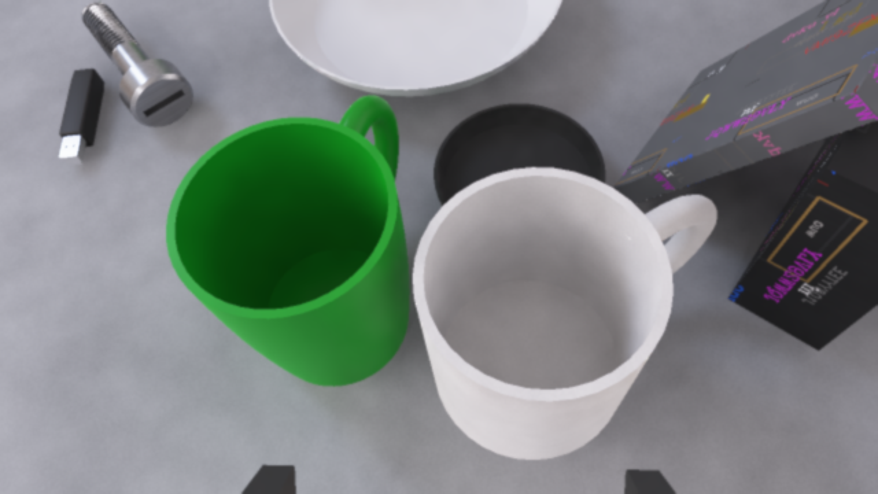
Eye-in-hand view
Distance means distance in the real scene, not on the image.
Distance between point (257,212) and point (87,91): 15 centimetres
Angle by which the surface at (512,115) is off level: 75 degrees
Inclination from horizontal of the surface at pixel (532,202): 90 degrees
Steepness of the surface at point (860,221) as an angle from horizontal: 90 degrees
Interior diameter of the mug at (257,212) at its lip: 6 centimetres
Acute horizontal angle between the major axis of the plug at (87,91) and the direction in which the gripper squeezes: 84 degrees
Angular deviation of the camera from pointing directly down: 28 degrees
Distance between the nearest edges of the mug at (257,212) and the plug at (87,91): 12 centimetres
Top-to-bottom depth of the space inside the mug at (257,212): 8 centimetres
